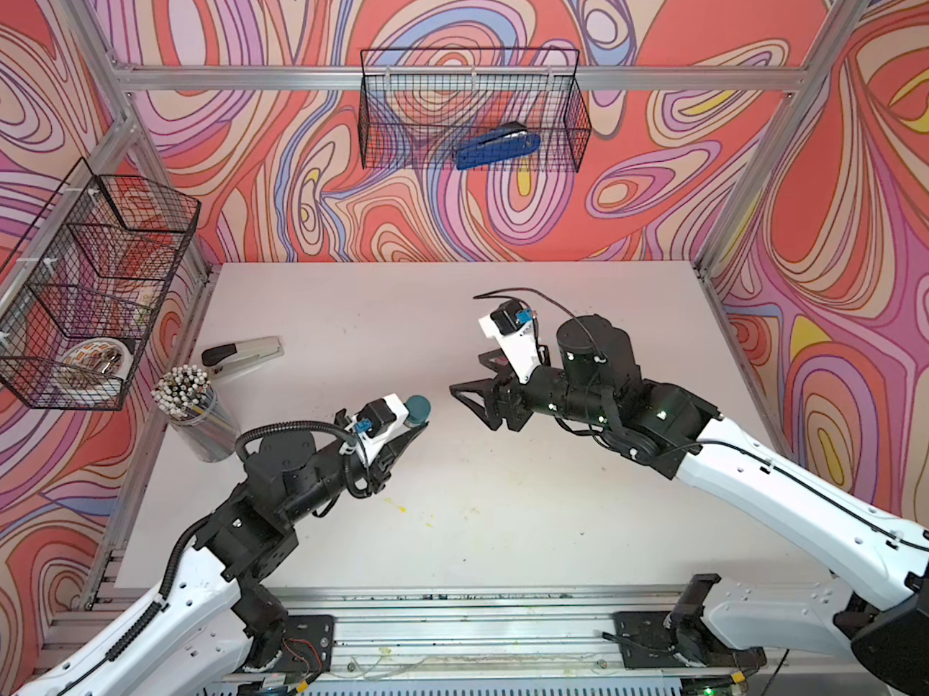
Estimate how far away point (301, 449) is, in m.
0.543
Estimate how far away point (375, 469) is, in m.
0.622
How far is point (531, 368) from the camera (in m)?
0.619
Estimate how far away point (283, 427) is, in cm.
48.1
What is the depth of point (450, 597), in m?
0.816
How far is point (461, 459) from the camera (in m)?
0.929
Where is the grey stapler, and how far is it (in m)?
(253, 352), 1.049 m
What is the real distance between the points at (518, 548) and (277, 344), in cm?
58.9
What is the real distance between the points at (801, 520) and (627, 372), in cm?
18.4
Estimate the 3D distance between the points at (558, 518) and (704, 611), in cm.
26.7
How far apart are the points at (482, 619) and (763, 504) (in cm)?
48.1
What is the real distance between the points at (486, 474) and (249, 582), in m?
0.471
